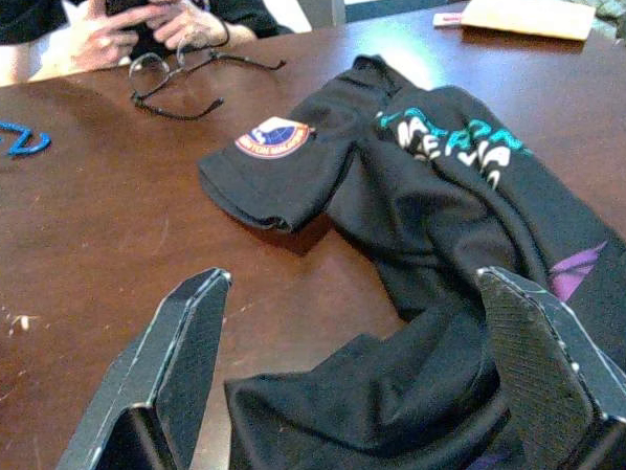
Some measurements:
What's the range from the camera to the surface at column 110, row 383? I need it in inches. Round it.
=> 3 inches
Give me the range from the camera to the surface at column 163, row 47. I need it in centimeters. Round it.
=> 56 centimeters
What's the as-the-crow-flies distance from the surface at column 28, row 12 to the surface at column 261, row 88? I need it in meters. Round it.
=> 0.41 meters
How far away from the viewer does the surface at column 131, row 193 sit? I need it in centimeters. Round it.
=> 38 centimeters
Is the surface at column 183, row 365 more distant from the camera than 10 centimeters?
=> no
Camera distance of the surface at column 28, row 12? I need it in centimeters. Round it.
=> 62 centimeters
